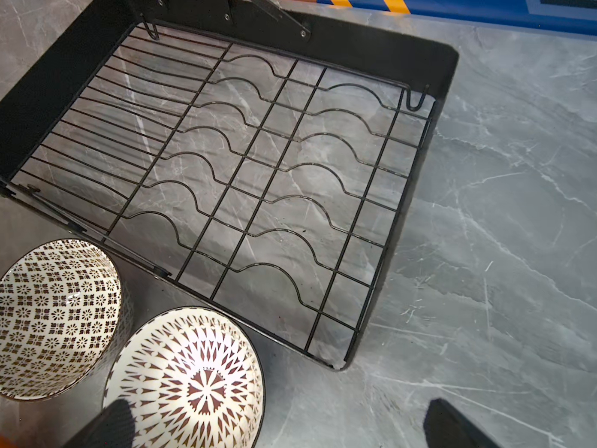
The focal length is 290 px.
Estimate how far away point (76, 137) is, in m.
0.361
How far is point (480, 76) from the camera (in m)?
0.333
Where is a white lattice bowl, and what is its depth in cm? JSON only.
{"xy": [57, 312], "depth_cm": 27.0}
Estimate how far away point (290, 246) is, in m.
0.283
